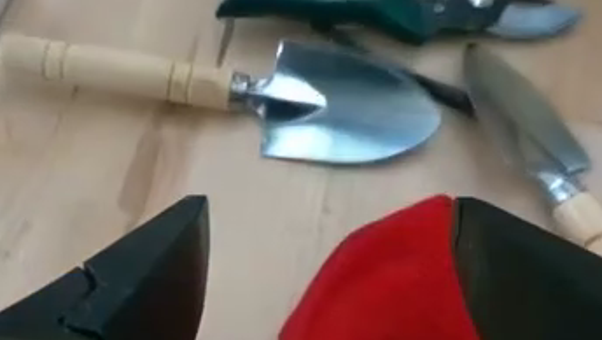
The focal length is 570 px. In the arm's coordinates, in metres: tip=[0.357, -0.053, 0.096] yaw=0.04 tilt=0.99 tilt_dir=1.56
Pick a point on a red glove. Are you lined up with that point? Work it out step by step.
Red glove: at (398, 325)
Going straight down, the gripper lands at: (299, 328)
Error right in the image ≈ 0.026 m
Error up in the image ≈ -0.002 m
Image right, in the arm's axes = (cos(yaw), sin(yaw)) = (cos(0.04), sin(0.04)) = (0.999, 0.040)
Image up, in the arm's axes = (-sin(yaw), cos(yaw)) = (-0.040, 0.999)
Move = error right × image right + error up × image up = 0.026 × (0.999, 0.040) + (-0.002) × (-0.040, 0.999) = (0.026, -0.001) m
New position = tip + move = (0.357, -0.053) + (0.026, -0.001) = (0.383, -0.054) m
Length of the move = √(0.026² + (-0.001)²) = 0.026 m
Lined up (within 0.02 m)? 0.026 ≥ 0.02, so no
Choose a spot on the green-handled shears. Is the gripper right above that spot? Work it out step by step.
Green-handled shears: at (405, 16)
Going straight down, the gripper lands at: (299, 328)
Error right in the image ≈ 0.049 m
Error up in the image ≈ 0.136 m
Image right, in the arm's axes = (cos(yaw), sin(yaw)) = (cos(0.04), sin(0.04)) = (0.999, 0.040)
Image up, in the arm's axes = (-sin(yaw), cos(yaw)) = (-0.040, 0.999)
Move = error right × image right + error up × image up = 0.049 × (0.999, 0.040) + 0.136 × (-0.040, 0.999) = (0.044, 0.138) m
New position = tip + move = (0.357, -0.053) + (0.044, 0.138) = (0.401, 0.085) m
Length of the move = √(0.044² + 0.138²) = 0.145 m
Lined up (within 0.02 m)? 0.145 ≥ 0.02, so no
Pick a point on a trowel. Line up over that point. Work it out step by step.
Trowel: at (294, 102)
Going straight down, the gripper lands at: (299, 328)
Error right in the image ≈ 0.001 m
Error up in the image ≈ 0.093 m
Image right, in the arm's axes = (cos(yaw), sin(yaw)) = (cos(0.04), sin(0.04)) = (0.999, 0.040)
Image up, in the arm's axes = (-sin(yaw), cos(yaw)) = (-0.040, 0.999)
Move = error right × image right + error up × image up = 0.001 × (0.999, 0.040) + 0.093 × (-0.040, 0.999) = (-0.003, 0.093) m
New position = tip + move = (0.357, -0.053) + (-0.003, 0.093) = (0.354, 0.040) m
Length of the move = √((-0.003)² + 0.093²) = 0.093 m
Already lined up (within 0.02 m)? 0.093 ≥ 0.02, so no
